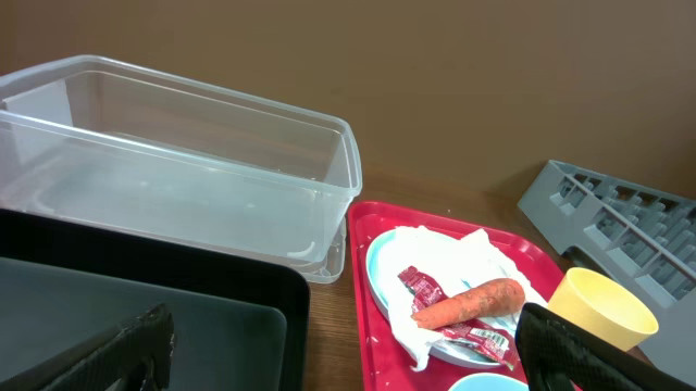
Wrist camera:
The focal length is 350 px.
If someone wants to set a spoon beside the orange carrot @ (494, 299) on the side opposite the gripper, which side, right or left, in the camera's view should they use?
Answer:
Right.
For the quickest grab of the orange carrot @ (494, 299), should the gripper parked at the right or left edge of the picture be used?
Answer:
Right.
On which side of the red printed wrapper @ (486, 340), right or left as the camera sees it, should a brace go so it doesn't tip when the gripper pushes it sideways?
Answer:
Right.
If the photo is revealed on screen with an upward wipe, which of the white tissue @ (464, 261) or the red printed wrapper @ (486, 340) shows up first?
Answer:
The red printed wrapper.
